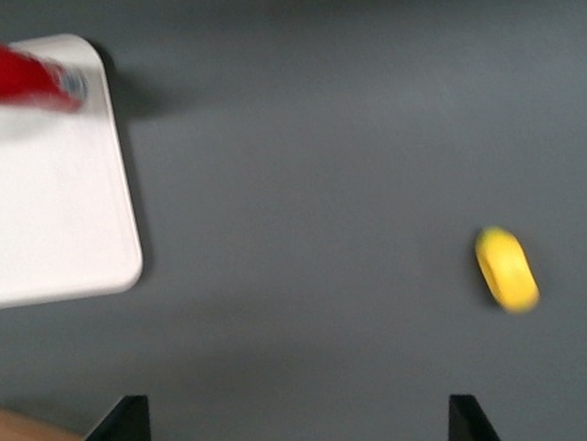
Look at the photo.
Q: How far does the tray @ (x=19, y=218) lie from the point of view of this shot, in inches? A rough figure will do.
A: ~23in
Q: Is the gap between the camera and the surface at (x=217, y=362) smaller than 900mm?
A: yes
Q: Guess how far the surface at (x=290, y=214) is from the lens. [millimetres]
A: ~543mm
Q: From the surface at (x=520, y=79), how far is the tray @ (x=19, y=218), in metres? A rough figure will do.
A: ~0.55m
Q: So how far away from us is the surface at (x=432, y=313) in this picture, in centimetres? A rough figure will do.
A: ~54cm
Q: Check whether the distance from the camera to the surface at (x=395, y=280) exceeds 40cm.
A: yes
